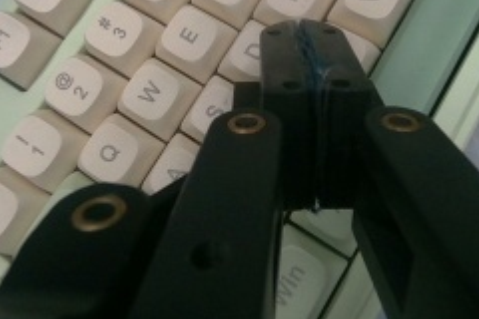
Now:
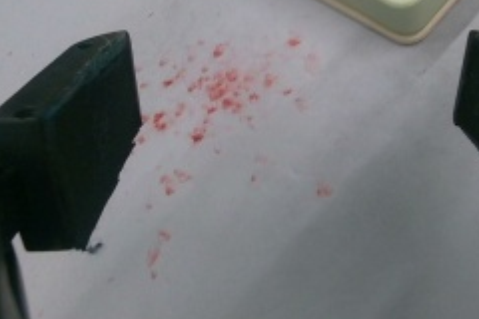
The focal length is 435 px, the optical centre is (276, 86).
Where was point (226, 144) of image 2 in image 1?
out of view
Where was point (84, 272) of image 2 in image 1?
out of view
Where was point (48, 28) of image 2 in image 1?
out of view
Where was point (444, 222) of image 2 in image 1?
out of view
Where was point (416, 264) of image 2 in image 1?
out of view
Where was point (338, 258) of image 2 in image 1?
out of view
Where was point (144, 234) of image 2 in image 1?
out of view
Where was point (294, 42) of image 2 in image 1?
out of view
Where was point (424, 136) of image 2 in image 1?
out of view
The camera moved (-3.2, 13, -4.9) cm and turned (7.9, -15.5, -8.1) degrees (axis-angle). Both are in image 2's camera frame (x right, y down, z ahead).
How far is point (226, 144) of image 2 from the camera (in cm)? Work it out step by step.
Match in image 1: out of view, so can't triangulate
Estimated depth ~ 15.4 cm
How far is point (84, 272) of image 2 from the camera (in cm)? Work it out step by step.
Match in image 1: out of view, so can't triangulate
Estimated depth ~ 15.0 cm
